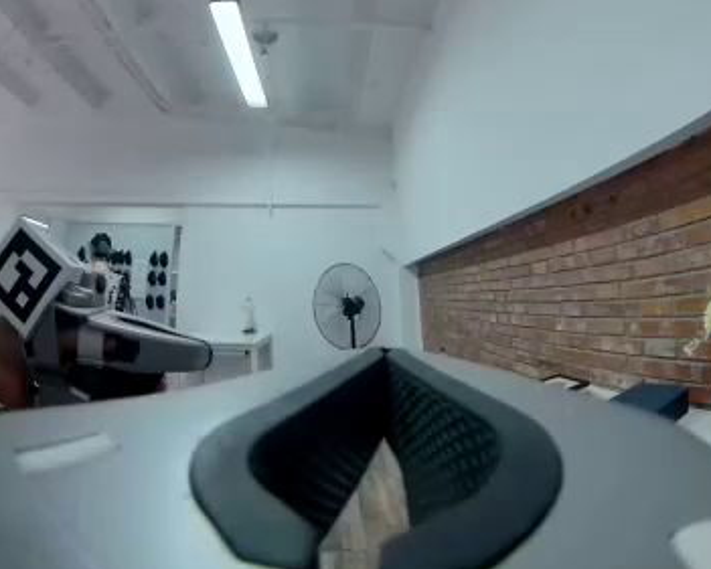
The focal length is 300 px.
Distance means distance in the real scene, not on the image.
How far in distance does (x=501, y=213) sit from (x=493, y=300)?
602 millimetres

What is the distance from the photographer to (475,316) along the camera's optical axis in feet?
6.24

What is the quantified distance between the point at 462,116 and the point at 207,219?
2.98 m

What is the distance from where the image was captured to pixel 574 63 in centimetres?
60.5

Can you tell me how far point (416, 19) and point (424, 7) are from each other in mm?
130

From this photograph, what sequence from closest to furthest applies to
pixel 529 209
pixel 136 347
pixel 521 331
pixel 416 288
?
pixel 136 347 → pixel 529 209 → pixel 521 331 → pixel 416 288

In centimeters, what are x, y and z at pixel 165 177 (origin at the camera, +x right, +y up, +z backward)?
(-236.3, 118.1, -328.4)

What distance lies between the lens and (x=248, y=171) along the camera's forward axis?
10.876 feet

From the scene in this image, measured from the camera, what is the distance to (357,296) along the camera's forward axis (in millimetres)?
2911

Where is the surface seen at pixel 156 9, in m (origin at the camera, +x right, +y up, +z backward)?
(-1.768, 2.121, -1.641)

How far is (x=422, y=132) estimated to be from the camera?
7.146 ft

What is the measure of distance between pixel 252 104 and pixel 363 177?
1470 millimetres

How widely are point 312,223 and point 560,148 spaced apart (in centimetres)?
280.5

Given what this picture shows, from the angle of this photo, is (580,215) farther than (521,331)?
No

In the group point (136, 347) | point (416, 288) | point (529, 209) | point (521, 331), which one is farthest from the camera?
point (416, 288)

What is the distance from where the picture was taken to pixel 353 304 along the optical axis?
2872mm

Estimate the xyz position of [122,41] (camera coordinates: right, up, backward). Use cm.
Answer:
(-236.4, 212.4, -195.9)

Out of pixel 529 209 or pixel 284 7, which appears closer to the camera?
pixel 529 209

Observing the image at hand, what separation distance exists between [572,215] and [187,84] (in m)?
3.75

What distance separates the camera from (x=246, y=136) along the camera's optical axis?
3322mm

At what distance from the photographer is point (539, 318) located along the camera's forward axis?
1.23m

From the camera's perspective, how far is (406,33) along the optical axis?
1.86 meters
